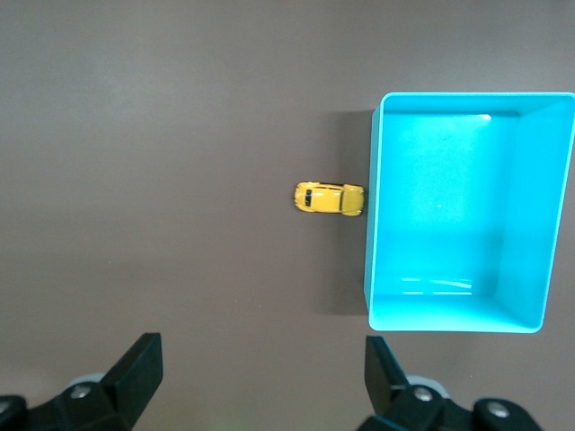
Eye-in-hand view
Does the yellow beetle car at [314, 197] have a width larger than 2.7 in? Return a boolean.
false
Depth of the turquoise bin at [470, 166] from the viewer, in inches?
21.1 in
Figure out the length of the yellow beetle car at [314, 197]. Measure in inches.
4.1 in
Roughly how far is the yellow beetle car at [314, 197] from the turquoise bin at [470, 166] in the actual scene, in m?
0.247 m
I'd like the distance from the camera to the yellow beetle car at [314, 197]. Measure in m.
0.529 m
